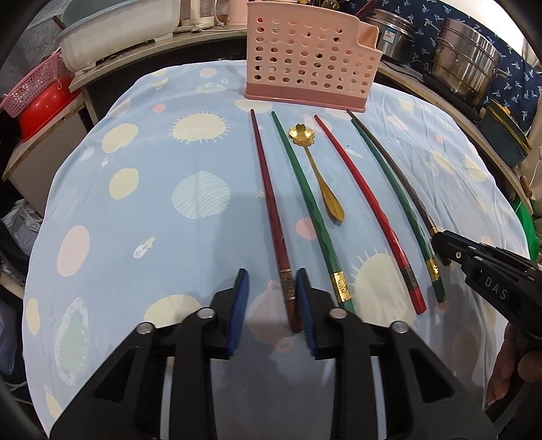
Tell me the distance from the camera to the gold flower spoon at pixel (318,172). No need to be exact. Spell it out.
one hundred eighty-one millimetres
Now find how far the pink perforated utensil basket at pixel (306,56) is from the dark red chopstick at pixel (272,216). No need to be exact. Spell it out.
two hundred fifteen millimetres
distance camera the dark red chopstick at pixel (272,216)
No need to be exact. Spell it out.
one hundred fifty-two millimetres
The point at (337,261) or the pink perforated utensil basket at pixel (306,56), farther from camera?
the pink perforated utensil basket at pixel (306,56)
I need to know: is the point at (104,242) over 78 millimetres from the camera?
yes
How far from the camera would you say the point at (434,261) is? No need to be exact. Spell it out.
one hundred thirty-seven millimetres
